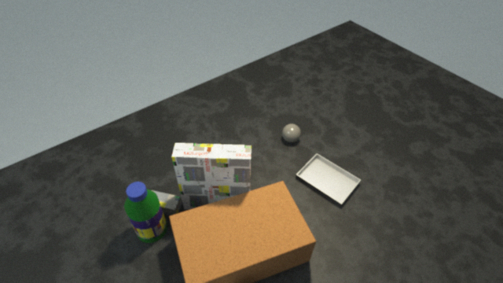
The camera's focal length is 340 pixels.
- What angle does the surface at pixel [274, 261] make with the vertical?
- 0°
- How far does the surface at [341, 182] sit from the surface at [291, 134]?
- 152 mm
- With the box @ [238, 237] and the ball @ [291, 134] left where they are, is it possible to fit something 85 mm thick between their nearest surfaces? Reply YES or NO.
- YES
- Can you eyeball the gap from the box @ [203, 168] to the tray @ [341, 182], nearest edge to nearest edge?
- 109 mm
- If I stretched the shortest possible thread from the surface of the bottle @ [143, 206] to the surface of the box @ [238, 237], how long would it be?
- 21 mm
